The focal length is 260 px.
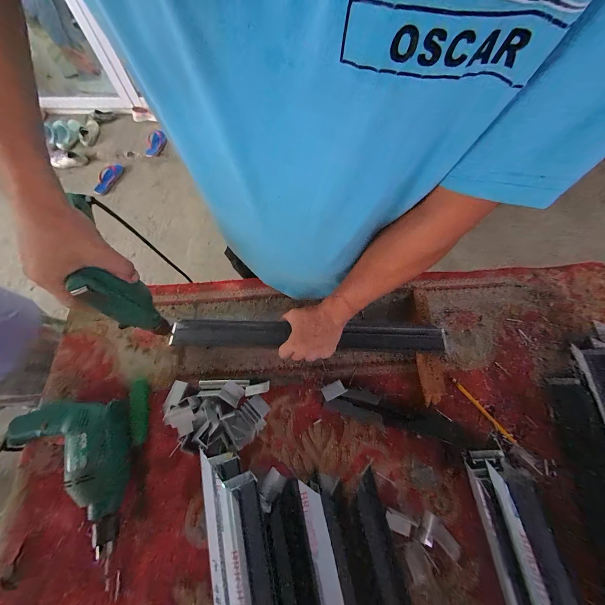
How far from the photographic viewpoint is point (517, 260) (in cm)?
62.2

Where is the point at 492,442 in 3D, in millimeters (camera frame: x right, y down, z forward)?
(346, 255, 466)

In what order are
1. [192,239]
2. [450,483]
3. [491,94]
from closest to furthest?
1. [491,94]
2. [450,483]
3. [192,239]

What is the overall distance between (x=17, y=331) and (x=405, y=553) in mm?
903

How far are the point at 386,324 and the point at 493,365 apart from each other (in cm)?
22.6

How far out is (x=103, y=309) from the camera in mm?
320

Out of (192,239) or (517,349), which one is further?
(192,239)

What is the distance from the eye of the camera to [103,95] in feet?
6.06

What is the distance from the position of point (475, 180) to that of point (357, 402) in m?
0.42

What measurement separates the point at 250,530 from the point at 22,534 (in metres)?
0.37

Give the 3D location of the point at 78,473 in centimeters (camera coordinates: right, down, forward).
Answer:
(-33.6, 25.5, 38.3)

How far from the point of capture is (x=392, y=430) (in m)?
0.48

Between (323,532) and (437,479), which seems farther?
(437,479)

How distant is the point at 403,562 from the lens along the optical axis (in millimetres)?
394

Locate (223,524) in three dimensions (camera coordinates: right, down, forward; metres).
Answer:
(-0.112, 0.314, 0.362)

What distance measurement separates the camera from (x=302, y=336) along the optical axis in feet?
1.48

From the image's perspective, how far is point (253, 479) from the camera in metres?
0.40

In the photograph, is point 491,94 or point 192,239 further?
point 192,239

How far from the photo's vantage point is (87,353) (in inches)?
20.19

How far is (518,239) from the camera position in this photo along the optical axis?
638 mm

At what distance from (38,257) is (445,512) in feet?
2.21

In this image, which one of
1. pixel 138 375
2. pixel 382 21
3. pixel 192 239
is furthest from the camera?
pixel 192 239

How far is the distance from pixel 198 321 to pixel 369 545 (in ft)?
1.61
